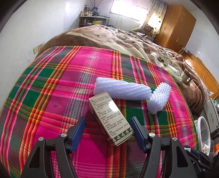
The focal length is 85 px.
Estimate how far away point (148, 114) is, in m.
0.155
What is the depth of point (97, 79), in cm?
12.8
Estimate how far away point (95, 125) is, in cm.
12.0
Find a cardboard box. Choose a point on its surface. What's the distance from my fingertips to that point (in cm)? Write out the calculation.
Where the fingertips would meet: at (108, 118), depth ≈ 13.1 cm
Cardboard box: at (110, 118), depth ≈ 10.2 cm
Forward = object depth - fingertip depth = 10.2 - 13.1 = -2.9 cm
Right of the fingertips ≈ 0.3 cm
Down from the fingertips ≈ -0.7 cm
Total distance = √(forward² + right² + down²) = √((-2.9)² + 0.3² + (-0.7)²) = 3.0 cm
